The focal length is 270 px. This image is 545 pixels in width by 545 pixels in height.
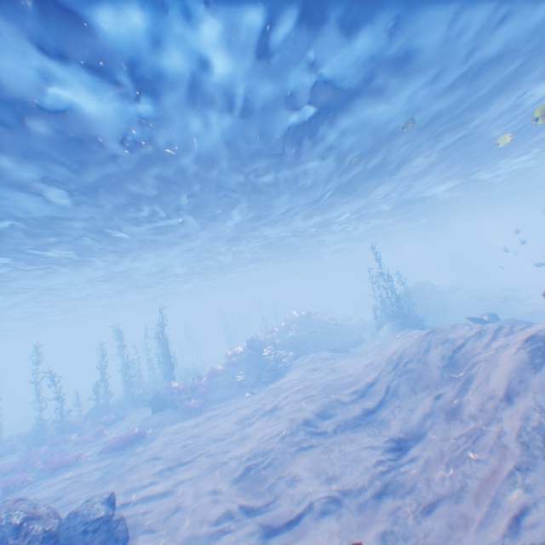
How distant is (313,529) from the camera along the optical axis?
6.23 metres

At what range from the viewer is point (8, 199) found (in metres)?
11.7

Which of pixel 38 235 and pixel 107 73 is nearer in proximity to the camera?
pixel 107 73

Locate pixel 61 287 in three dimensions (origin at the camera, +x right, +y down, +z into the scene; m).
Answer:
(-21.00, 1.49, 27.16)

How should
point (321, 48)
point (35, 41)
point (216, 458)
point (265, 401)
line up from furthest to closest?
point (265, 401) > point (216, 458) > point (321, 48) > point (35, 41)

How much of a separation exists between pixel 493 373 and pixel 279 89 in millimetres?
10705

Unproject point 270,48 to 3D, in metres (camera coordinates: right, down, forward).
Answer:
(-0.06, -6.50, 7.92)

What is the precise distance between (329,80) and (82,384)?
74.0 metres

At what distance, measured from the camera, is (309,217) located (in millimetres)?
24469

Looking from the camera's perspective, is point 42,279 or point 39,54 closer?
point 39,54

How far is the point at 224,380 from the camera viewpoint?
72.4 ft

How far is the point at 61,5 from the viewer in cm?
582

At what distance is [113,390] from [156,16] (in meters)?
44.4

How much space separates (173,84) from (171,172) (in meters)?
4.82

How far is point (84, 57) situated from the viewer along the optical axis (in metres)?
6.94

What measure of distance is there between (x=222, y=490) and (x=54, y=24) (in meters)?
13.3

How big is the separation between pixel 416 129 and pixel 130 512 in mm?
20481

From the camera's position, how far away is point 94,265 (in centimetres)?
2294

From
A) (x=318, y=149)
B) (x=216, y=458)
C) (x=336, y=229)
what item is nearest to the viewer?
(x=216, y=458)

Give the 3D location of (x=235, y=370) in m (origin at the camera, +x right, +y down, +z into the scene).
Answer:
(-3.20, 8.50, 23.55)

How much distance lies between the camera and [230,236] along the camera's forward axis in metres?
24.2

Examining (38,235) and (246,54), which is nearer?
(246,54)

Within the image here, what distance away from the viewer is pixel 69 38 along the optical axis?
6453 mm
